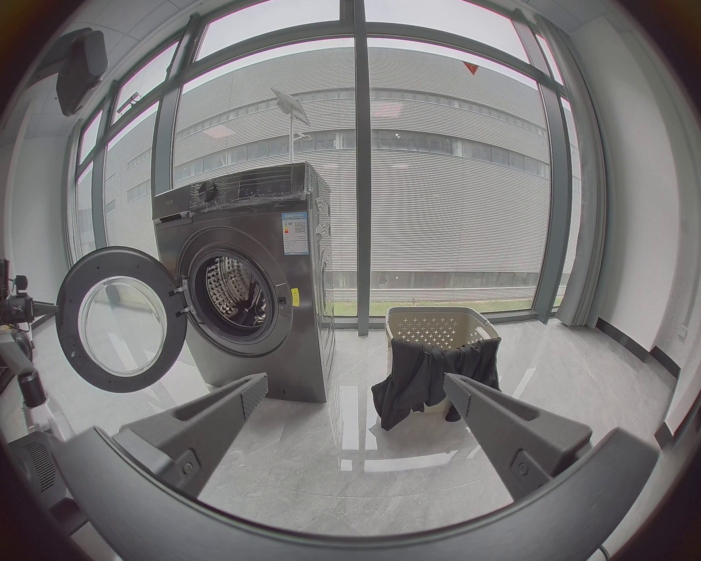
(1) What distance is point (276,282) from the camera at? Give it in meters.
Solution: Estimated at 0.518 m.
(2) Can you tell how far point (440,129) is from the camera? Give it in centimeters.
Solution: Somewhere near 86.8 cm.
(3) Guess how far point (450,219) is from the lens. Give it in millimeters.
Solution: It's 1056 mm away.
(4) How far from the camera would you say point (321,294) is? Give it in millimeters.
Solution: 611 mm.
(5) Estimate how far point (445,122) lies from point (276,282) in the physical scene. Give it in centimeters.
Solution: About 126.0 cm.
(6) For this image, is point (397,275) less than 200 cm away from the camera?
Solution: yes
